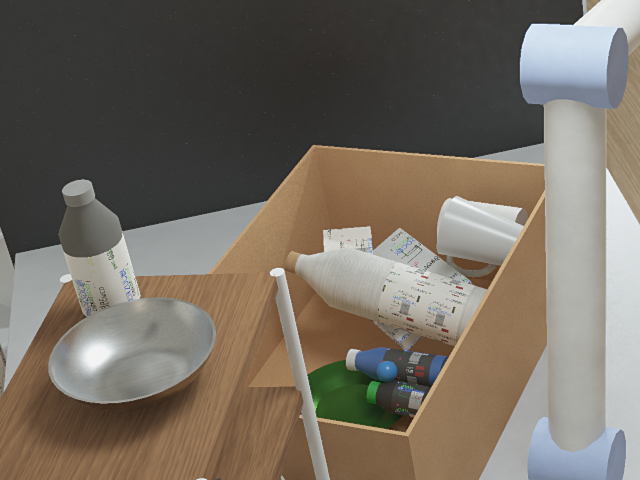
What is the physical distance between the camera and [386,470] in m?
1.793

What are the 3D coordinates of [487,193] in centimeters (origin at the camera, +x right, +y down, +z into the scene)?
(24.9, -6.9, 225.7)

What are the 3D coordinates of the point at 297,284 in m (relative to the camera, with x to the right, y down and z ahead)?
(-0.035, 0.068, 2.340)

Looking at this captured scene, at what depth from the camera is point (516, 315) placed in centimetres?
205.8

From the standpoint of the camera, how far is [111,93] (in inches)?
99.34

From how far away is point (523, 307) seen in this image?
2.082m

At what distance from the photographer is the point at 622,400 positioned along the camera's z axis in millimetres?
2071

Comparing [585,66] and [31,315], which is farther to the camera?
[31,315]

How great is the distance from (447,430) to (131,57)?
0.949 m

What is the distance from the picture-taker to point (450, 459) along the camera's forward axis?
6.169 ft

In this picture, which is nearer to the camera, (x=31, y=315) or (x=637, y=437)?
(x=637, y=437)

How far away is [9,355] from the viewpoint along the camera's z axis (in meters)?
2.405

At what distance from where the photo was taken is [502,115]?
2.636m

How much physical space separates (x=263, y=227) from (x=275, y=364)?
0.683 feet

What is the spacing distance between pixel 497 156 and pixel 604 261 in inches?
38.94

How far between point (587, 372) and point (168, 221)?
1117 millimetres

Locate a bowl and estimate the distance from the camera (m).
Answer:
(133, 354), 1.510 m

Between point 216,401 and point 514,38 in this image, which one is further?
point 514,38
